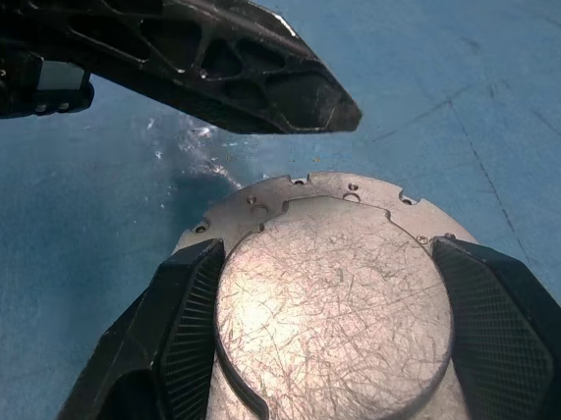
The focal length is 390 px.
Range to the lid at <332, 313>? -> 8.6 centimeters
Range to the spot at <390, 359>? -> 7.9 centimeters
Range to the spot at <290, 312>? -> 8.6 centimeters
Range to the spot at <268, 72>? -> 8.1 centimeters
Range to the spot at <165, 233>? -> 15.3 centimeters
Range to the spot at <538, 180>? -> 17.4 centimeters
